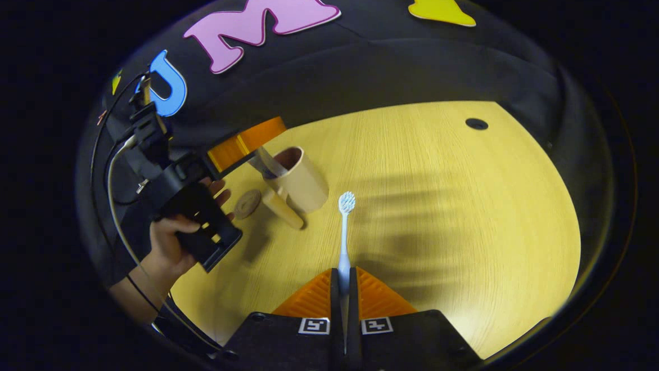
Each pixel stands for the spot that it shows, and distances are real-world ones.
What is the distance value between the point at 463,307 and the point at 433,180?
222 mm

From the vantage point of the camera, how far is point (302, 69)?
35.4cm

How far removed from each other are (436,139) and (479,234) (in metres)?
0.230

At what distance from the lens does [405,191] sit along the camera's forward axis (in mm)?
266

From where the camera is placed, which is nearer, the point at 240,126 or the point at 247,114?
the point at 247,114

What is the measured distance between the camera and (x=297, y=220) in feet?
0.880

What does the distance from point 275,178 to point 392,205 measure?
0.591 ft

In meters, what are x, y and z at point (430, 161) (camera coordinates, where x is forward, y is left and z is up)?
(0.282, -0.178, 0.050)

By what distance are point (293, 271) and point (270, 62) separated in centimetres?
50.8

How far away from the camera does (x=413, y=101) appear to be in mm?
403

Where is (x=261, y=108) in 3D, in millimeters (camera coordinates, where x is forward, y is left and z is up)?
(483, 211, 269)

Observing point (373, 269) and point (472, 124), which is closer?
point (373, 269)

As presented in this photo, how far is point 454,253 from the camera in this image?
6.83 inches

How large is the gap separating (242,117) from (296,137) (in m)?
0.212

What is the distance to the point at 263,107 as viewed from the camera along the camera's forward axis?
1.583 ft

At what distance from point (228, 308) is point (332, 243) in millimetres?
275

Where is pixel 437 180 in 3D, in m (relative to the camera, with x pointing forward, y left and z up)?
(0.253, -0.171, 0.011)

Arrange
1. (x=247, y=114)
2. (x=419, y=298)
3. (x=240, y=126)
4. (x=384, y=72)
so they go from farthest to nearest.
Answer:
(x=240, y=126) → (x=247, y=114) → (x=384, y=72) → (x=419, y=298)

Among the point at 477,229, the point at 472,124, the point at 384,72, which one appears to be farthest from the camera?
the point at 384,72

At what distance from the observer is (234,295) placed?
0.821 ft

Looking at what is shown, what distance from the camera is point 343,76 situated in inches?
14.46

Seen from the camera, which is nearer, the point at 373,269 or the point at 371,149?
the point at 373,269

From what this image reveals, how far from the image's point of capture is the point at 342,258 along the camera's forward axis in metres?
0.141
